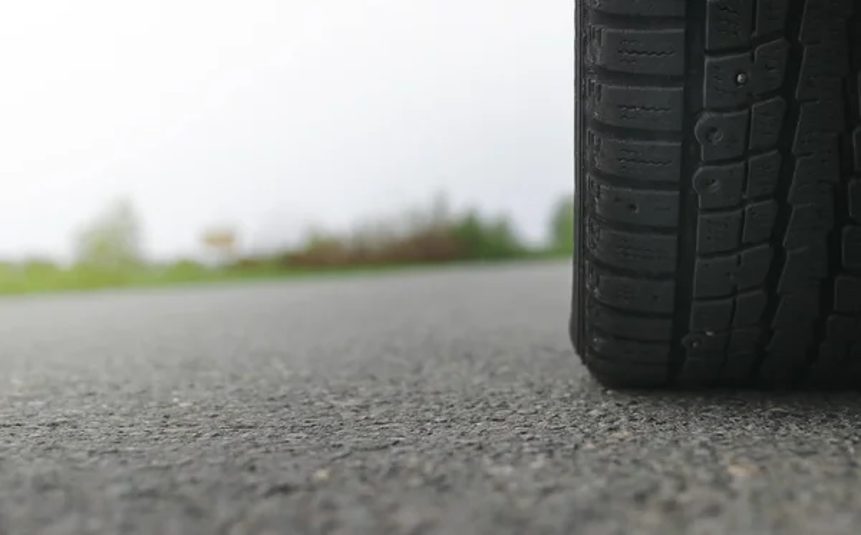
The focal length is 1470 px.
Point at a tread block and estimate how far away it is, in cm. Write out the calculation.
Location: (634, 158)
Endpoints: (586, 148), (680, 167)
Size in pixels = √((680 − 586)² + (167 − 148)²) = 96 px
True size ≈ 3.9 cm
Distance = focal length × true size / size in pixels = 1470 × 3.9 / 96 = 59.7 cm
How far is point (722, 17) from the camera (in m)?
0.569
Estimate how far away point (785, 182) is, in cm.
58.7
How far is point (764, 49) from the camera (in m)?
0.571
